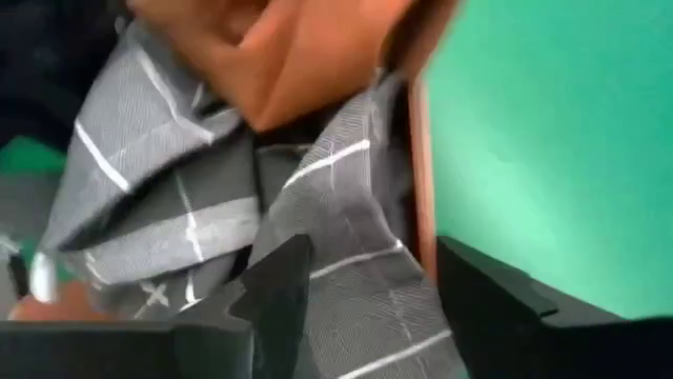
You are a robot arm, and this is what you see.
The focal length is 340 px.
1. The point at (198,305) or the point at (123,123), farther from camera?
the point at (123,123)
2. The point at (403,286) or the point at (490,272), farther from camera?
the point at (403,286)
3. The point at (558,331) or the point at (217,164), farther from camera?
the point at (217,164)
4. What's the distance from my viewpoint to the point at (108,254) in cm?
11.8 centimeters
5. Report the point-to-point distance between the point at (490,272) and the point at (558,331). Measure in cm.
2.3 centimeters
